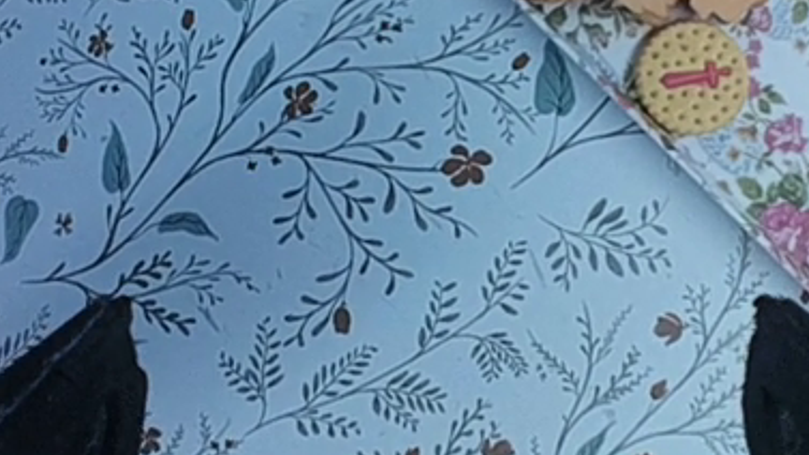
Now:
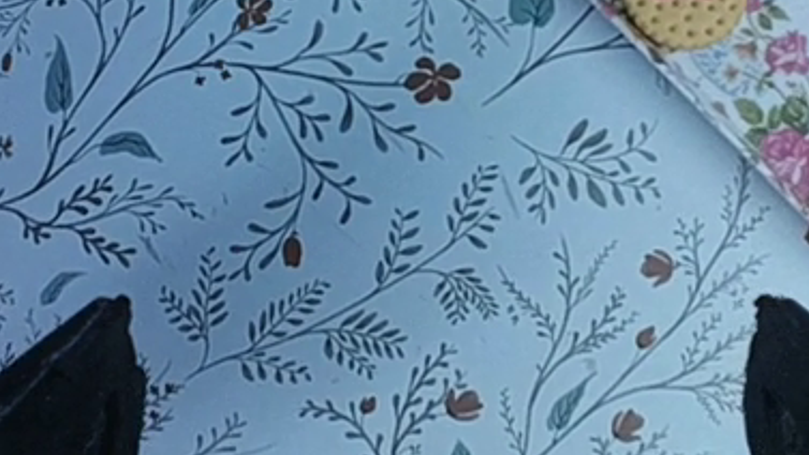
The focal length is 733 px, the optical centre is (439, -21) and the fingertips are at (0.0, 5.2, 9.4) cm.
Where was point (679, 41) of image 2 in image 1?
[687, 128]
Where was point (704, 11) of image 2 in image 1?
[710, 100]
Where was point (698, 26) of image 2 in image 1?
[704, 114]
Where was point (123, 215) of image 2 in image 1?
[182, 288]
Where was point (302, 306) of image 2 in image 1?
[352, 368]
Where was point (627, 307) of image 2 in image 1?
[642, 364]
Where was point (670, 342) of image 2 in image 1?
[680, 393]
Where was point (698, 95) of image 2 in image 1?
[704, 176]
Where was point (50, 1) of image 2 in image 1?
[103, 87]
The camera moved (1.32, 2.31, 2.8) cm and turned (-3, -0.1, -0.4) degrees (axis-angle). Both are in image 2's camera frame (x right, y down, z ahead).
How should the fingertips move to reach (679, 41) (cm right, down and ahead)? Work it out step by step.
Same point in image 1: (687, 128)
Lens distortion: too large to triangulate
Estimated depth ~ 25.1 cm
Right of the camera ~ 8.5 cm
Down from the camera ~ 2.2 cm
From the fingertips = (right, down, depth) - fingertips = (8.5, 2.2, 25.1) - (0.0, 5.2, 9.4) = (8.5, -3.0, 15.7) cm
Between the fingers? no
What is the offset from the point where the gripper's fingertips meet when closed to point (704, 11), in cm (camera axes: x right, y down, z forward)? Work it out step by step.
Same point in image 1: (710, 100)
Lens distortion: too large to triangulate
Estimated depth ~ 25.4 cm
Right of the camera ~ 9.6 cm
Down from the camera ~ 1.2 cm
From the fingertips = (right, down, depth) - fingertips = (9.6, 1.2, 25.4) - (0.0, 5.2, 9.4) = (9.6, -4.0, 16.0) cm
Between the fingers? no
